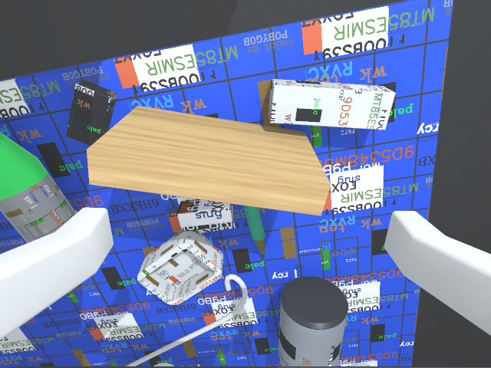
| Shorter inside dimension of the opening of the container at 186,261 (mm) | 48 mm |
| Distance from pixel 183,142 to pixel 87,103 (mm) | 106 mm |
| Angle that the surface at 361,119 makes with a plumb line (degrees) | 90° |
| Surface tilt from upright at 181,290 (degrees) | 2° |
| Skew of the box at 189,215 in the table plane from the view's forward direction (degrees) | 83° |
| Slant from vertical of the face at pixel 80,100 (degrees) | 90° |
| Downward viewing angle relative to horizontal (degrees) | 62° |
